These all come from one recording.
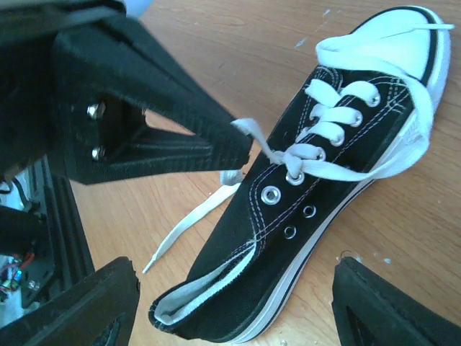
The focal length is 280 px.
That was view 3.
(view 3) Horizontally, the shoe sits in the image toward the right.
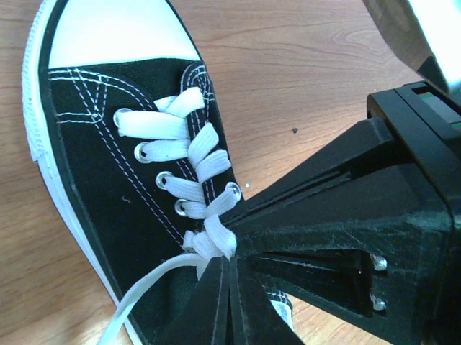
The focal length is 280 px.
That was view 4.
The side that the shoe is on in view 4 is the left.
